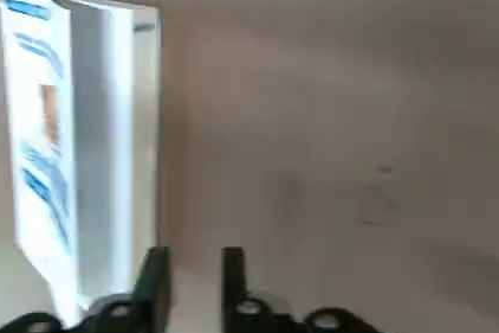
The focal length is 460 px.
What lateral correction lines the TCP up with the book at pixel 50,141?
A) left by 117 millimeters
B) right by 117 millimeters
A) left by 117 millimeters
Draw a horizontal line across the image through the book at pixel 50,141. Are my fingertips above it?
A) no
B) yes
A) no
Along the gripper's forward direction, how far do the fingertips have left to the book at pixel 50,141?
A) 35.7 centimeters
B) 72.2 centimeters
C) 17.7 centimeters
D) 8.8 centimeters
C) 17.7 centimeters
